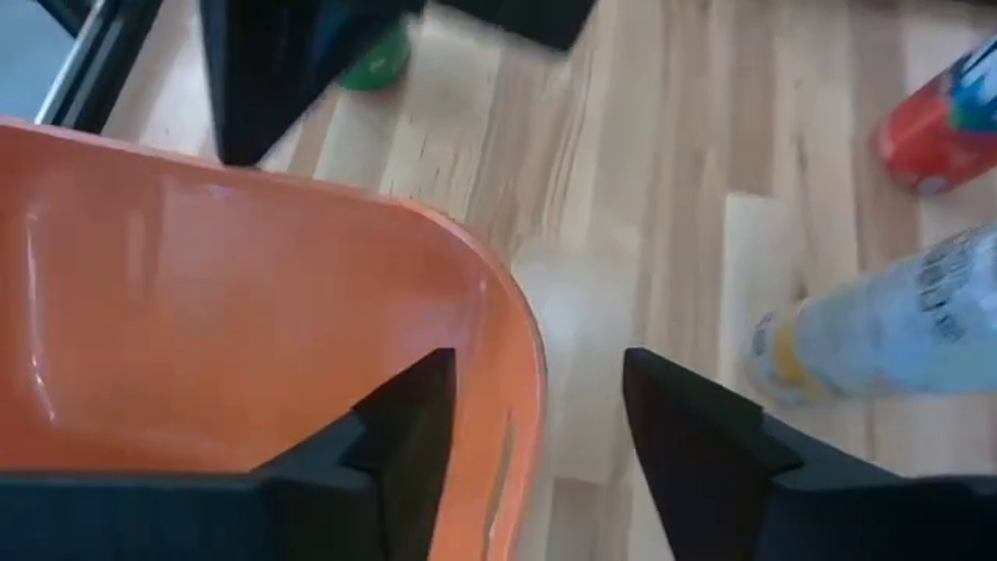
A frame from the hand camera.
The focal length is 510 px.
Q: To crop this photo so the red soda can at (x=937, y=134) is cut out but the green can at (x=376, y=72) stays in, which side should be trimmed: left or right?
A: Right
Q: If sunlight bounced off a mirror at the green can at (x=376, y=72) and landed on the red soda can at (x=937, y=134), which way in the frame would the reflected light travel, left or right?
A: Right
